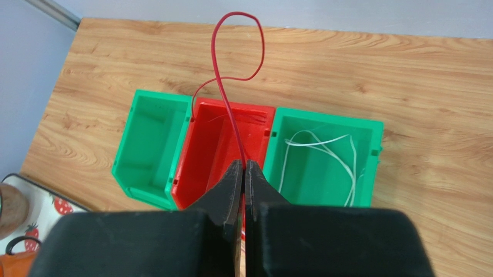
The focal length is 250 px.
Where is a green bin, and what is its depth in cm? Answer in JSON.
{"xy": [317, 183], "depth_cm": 34.5}
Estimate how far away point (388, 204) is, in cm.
31.1
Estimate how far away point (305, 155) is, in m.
0.36
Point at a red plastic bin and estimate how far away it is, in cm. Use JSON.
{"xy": [209, 150], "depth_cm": 39.4}
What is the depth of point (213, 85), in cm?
44.8
